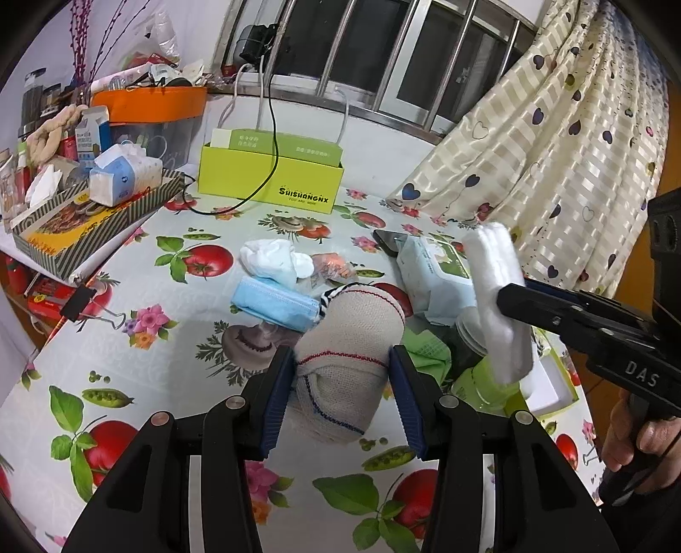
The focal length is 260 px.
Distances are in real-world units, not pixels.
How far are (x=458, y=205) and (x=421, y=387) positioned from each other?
0.683 meters

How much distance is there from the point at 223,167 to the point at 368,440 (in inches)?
18.39

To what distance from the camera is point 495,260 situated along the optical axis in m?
0.138

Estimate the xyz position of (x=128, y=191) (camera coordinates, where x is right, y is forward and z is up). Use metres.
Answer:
(-0.364, 0.323, 0.163)

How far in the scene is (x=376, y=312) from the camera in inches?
4.90

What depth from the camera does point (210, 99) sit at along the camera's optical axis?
1.557ft

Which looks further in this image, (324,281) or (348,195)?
(348,195)

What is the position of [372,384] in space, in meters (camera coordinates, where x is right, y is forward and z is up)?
(0.015, 0.106, -0.042)

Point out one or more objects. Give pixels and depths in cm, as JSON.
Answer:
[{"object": "table", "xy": [140, 383], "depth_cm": 16.1}, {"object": "beige bandage roll", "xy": [348, 345], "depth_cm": 11.0}]

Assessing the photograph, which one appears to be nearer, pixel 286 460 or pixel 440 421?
pixel 440 421

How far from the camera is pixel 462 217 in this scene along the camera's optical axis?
677 mm

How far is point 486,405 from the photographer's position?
0.196 m

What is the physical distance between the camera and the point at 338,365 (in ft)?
0.336

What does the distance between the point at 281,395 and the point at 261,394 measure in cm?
1.1

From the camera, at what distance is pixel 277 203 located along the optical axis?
470 millimetres

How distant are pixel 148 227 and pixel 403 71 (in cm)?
69.4

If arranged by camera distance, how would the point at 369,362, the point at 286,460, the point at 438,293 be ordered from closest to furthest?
the point at 369,362, the point at 286,460, the point at 438,293

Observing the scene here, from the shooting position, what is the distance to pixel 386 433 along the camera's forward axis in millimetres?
197
